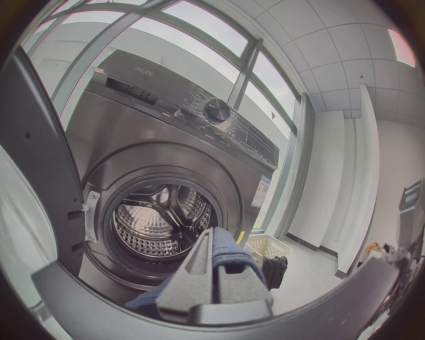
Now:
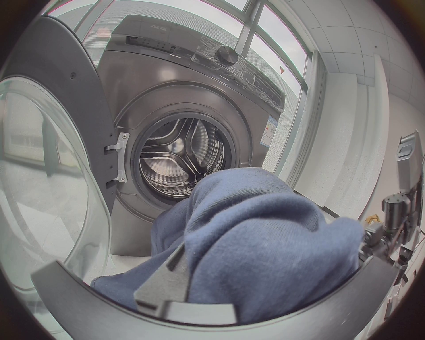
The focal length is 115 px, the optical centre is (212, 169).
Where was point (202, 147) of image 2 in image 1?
[189, 200]
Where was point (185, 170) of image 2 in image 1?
[168, 222]
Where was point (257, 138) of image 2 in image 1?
[248, 201]
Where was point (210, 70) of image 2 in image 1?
[197, 129]
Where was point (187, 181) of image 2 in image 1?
[170, 233]
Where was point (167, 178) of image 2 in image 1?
[149, 228]
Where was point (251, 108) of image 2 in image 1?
[242, 170]
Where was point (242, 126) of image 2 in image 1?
[231, 189]
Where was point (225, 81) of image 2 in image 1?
[213, 142]
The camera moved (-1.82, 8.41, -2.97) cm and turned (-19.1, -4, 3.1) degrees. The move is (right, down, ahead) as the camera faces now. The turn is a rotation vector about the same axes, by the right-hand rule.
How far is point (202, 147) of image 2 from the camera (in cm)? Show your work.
Same point in image 1: (189, 200)
Lens distortion: small
Corrected for the turn = (189, 200) rotated by (19.1, 4, -3.1) degrees = (199, 162)
Parallax in y = 162 - 147 = 15 px
Pixels from centre = 162 - 169 = -7 px
Depth = (focal length * move down - pixels from centre * move ahead) / parallax = (115 * 8.41 - (-7) * (-2.97)) / 15 = (967.15 - 20.79) / 15 = 946.36 / 15 = 63.1 cm
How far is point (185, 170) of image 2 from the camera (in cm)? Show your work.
Same point in image 1: (168, 222)
Lens distortion: too large to triangulate
Depth by eye: about 63.9 cm
